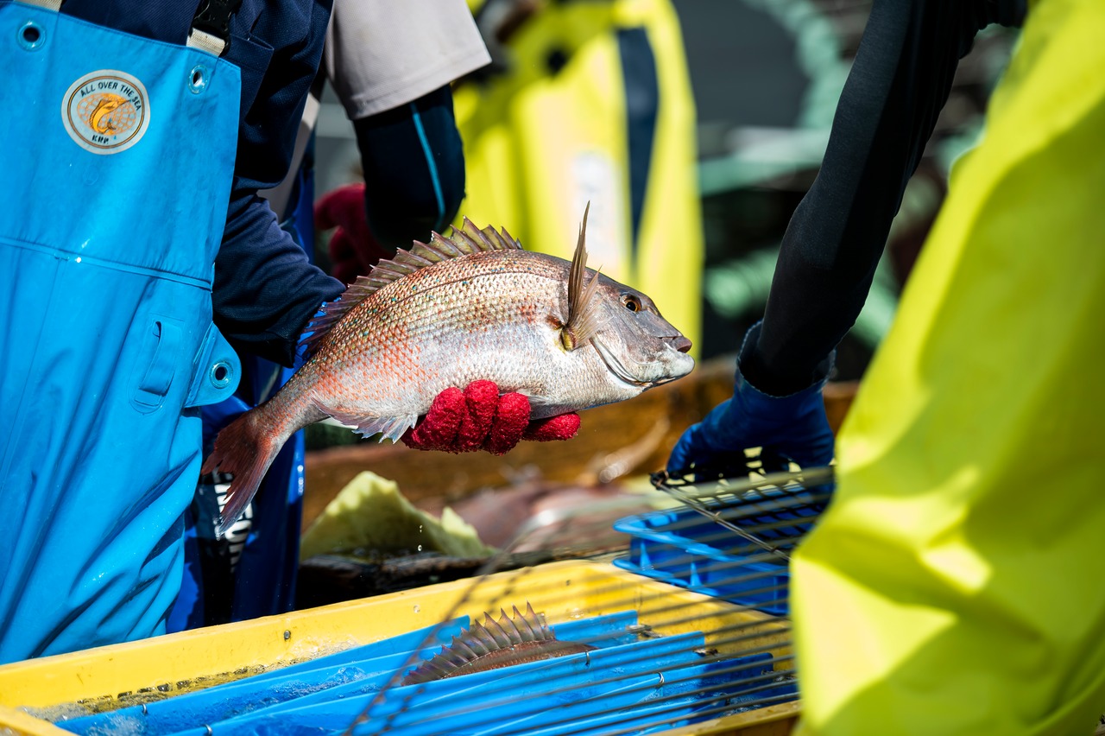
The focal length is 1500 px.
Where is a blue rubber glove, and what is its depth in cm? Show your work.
Position in the image: (758, 428)
Endpoints: (672, 450), (824, 415)
Apparent size = sqrt((824 - 672)^2 + (450 - 415)^2) = 156 px
True size ≈ 14.4 cm
Depth = focal length * true size / apparent size = 1500 * 14.4 / 156 = 138.5 cm
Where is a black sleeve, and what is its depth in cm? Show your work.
Position in the image: (411, 168)
Endpoints: (401, 246), (421, 98)
Apparent size = sqrt((421 - 401)^2 + (246 - 98)^2) = 149 px
True size ≈ 13.7 cm
Depth = focal length * true size / apparent size = 1500 * 13.7 / 149 = 137.9 cm
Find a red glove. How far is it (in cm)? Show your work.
Position in the image: (485, 421)
Endpoints: (403, 434), (578, 421)
Apparent size = sqrt((578 - 403)^2 + (434 - 421)^2) = 175 px
True size ≈ 13.5 cm
Depth = focal length * true size / apparent size = 1500 * 13.5 / 175 = 115.7 cm
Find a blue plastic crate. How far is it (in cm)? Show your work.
Position in the image: (715, 553)
Endpoints: (614, 526), (784, 561)
Apparent size = sqrt((784 - 614)^2 + (561 - 526)^2) = 174 px
True size ≈ 15.4 cm
Depth = focal length * true size / apparent size = 1500 * 15.4 / 174 = 132.8 cm
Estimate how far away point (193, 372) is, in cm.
117.5
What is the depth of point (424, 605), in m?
1.262
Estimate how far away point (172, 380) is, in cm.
115.0
